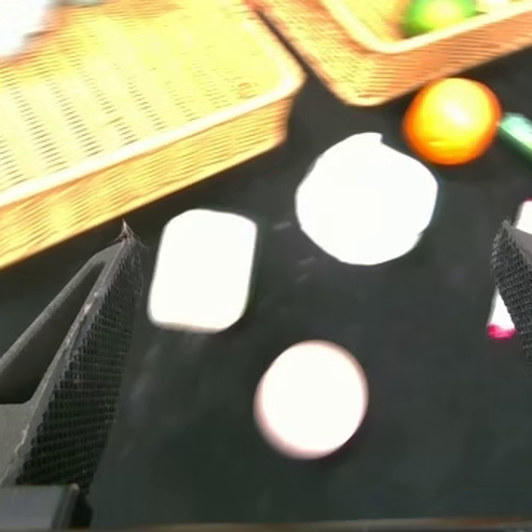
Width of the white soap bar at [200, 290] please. 6.7 centimetres
